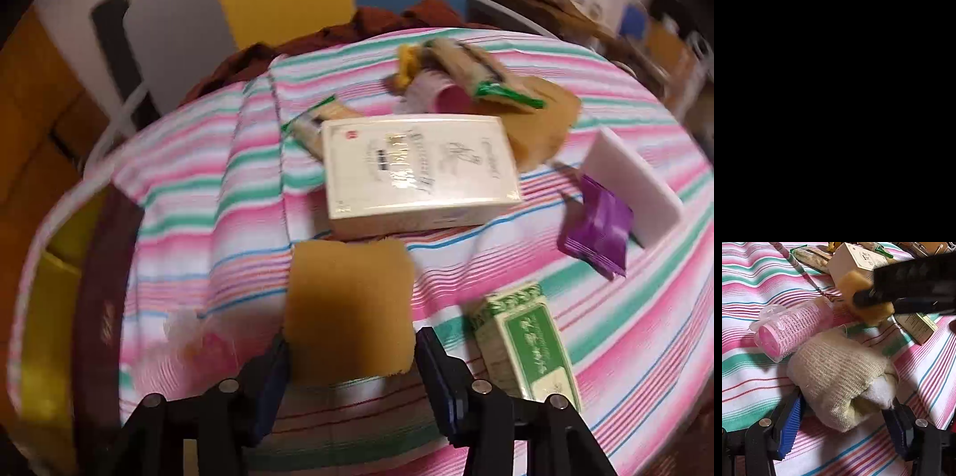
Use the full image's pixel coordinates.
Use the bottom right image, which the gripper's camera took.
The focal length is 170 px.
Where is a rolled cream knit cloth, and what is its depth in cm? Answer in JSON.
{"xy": [841, 375], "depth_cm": 9.4}
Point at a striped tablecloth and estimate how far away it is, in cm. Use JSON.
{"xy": [730, 295], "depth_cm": 16.2}
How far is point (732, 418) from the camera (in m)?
0.091
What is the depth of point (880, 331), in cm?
21.0
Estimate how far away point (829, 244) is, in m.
0.338
